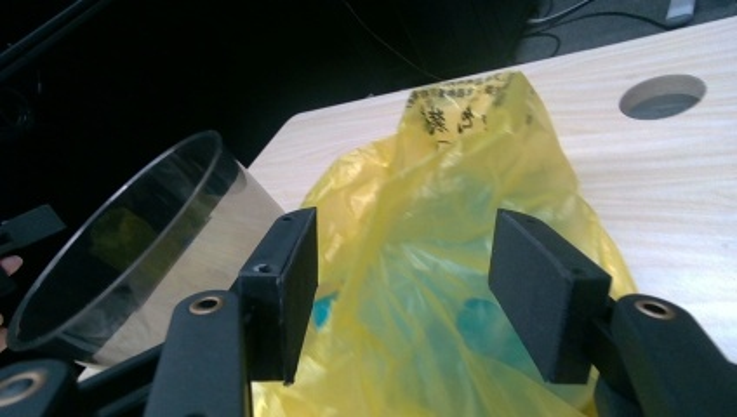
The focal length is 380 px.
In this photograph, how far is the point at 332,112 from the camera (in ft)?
1.963

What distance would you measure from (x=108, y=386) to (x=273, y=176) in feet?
1.696

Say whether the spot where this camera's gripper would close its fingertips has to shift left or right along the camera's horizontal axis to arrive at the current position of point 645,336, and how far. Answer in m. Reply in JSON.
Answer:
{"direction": "right", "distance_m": 0.033}

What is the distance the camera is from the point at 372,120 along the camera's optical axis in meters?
0.503

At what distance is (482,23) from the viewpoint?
4.761 ft

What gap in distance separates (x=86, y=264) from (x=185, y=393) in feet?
0.999

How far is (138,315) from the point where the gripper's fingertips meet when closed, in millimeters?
146

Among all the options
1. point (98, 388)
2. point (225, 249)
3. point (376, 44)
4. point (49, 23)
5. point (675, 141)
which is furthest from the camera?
point (376, 44)

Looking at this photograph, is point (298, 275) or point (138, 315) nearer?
point (298, 275)

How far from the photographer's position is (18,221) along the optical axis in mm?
312

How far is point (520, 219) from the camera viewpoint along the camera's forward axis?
9.4 cm

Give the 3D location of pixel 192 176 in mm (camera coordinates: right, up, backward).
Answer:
(-139, 25, -298)

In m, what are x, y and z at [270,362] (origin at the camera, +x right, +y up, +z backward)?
(-0.020, -0.031, -0.075)

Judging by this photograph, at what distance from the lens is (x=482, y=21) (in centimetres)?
144.9

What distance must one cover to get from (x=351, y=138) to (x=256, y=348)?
44.7 centimetres

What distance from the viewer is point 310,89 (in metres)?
1.431

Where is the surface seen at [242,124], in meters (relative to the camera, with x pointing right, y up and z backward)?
(-0.411, 0.276, -1.236)

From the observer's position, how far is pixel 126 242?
0.303 metres

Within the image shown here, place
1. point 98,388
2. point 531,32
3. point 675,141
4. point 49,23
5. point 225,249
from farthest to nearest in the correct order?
1. point 531,32
2. point 49,23
3. point 675,141
4. point 225,249
5. point 98,388

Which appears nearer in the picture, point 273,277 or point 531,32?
point 273,277

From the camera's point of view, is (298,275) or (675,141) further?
(675,141)

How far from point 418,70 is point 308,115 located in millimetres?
1135

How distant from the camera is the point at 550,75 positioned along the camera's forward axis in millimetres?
361

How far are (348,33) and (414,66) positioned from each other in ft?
1.042

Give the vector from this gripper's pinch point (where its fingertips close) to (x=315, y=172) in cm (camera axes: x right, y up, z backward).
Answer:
(-7.7, 5.3, -38.1)

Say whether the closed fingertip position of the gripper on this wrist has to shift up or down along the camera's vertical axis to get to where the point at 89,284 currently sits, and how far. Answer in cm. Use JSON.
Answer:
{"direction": "down", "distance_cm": 5.0}

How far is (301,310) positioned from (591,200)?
0.762ft
